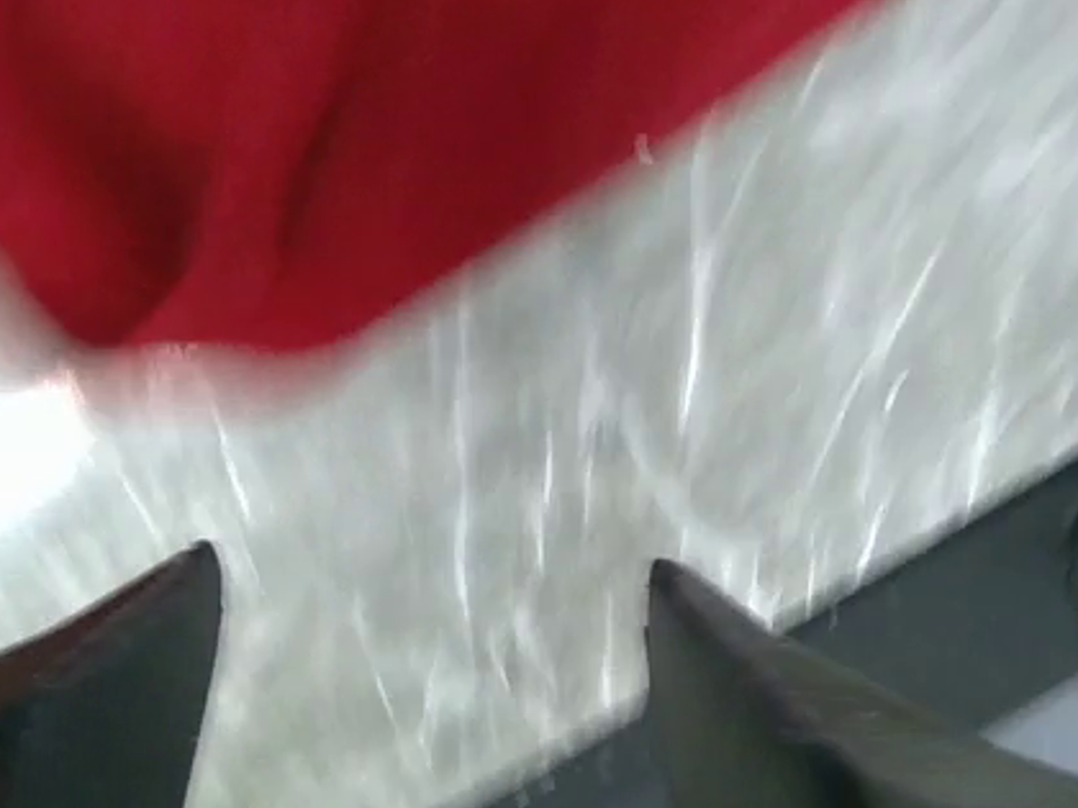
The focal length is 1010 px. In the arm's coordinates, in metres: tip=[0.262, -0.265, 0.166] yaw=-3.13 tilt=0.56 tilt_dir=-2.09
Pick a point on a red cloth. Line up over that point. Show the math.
Red cloth: pixel (237, 80)
Going straight down, the gripper lands at: (290, 312)
Offset right in the picture ≈ -0.011 m
Offset up in the picture ≈ 0.063 m
Picture right, in the arm's axes = (cos(yaw), sin(yaw)) = (cos(-3.13), sin(-3.13)) = (-1.000, -0.012)
Picture up, in the arm's axes = (-sin(yaw), cos(yaw)) = (0.012, -1.000)
Move = offset right * picture right + offset up * picture up = -0.011 * (-1.000, -0.012) + 0.063 * (0.012, -1.000) = (0.012, -0.063) m
Goal = tip + move = (0.262, -0.265) + (0.012, -0.063) = (0.274, -0.328) m
Distance to move = sqrt(0.012^2 + (-0.063)^2) = 0.064 m
Lined up to begin with (within 0.02 m)? 0.064 >= 0.02, so no
